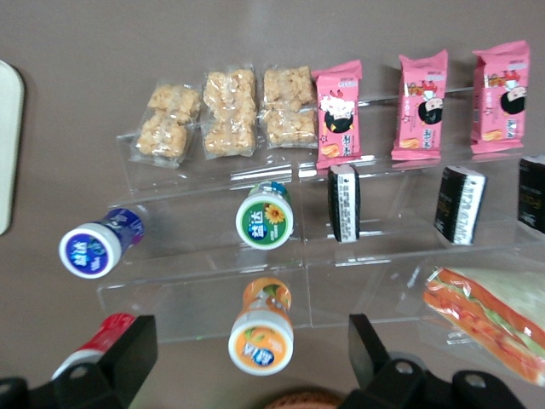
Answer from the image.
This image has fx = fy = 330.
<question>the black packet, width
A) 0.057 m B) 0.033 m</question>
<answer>B) 0.033 m</answer>
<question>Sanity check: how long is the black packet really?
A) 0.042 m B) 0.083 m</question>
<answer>B) 0.083 m</answer>
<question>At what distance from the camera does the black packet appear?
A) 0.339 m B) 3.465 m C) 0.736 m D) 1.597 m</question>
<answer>A) 0.339 m</answer>
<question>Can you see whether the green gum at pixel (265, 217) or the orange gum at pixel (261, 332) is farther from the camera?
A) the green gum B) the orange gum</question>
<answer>A) the green gum</answer>
